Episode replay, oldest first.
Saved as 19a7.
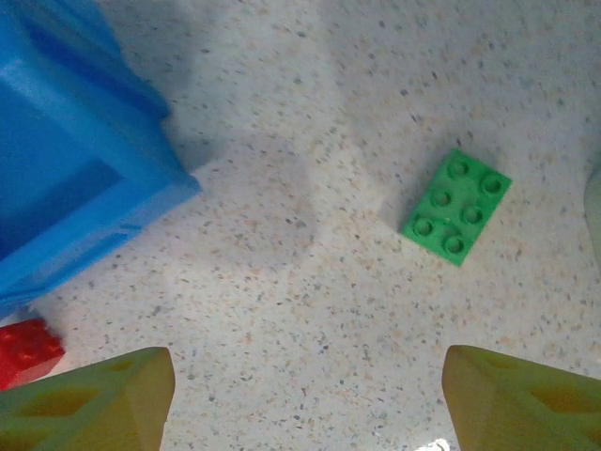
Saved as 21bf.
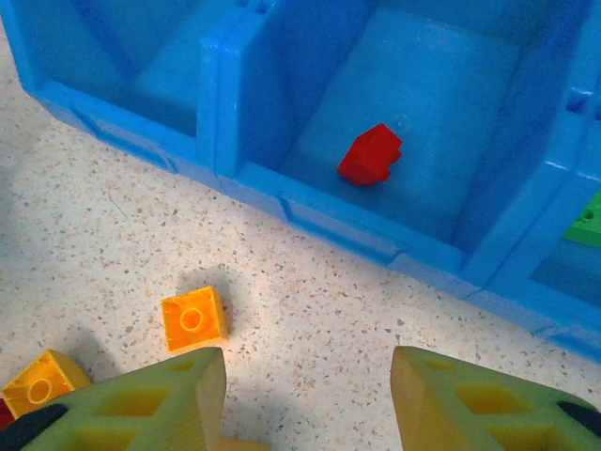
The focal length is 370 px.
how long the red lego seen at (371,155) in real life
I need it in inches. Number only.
1.7
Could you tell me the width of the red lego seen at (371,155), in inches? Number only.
1.1
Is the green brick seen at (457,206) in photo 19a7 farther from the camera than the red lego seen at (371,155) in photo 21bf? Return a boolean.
False
